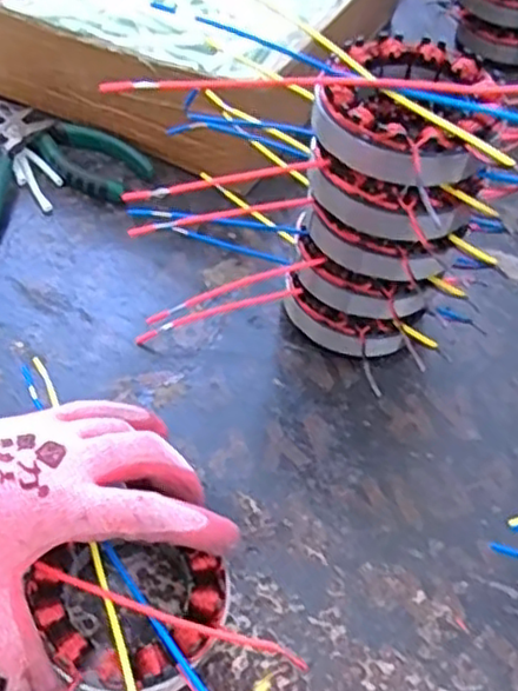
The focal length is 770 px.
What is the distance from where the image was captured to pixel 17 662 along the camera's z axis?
0.304m

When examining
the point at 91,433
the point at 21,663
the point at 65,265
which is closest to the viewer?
the point at 21,663

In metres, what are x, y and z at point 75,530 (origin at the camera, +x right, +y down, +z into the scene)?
(-0.074, 0.075, 0.309)

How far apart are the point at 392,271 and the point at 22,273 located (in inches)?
9.19

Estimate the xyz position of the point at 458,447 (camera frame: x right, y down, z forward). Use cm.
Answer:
(10.9, 5.6, 42.9)

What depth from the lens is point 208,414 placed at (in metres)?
0.430

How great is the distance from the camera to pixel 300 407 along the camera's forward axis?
0.438 metres

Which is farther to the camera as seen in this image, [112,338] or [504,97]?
[112,338]

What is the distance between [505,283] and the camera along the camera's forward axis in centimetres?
51.0

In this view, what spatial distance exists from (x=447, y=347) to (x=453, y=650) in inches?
7.08

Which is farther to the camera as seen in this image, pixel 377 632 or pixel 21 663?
pixel 377 632

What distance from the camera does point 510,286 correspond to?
511 mm

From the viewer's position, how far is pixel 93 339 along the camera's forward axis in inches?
17.80

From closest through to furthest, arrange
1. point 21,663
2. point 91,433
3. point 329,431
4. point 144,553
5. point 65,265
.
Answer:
1. point 21,663
2. point 91,433
3. point 144,553
4. point 329,431
5. point 65,265

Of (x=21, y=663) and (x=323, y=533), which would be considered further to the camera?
(x=323, y=533)

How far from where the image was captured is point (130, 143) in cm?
55.3

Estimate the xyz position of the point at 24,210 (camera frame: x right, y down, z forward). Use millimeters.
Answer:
(-161, -92, 516)

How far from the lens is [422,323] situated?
467 mm

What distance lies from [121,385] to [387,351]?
0.507ft

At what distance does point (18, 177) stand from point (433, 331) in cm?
29.7

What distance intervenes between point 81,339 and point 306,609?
0.199 meters

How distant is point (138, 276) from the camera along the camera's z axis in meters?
0.487

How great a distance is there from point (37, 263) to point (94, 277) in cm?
3.9
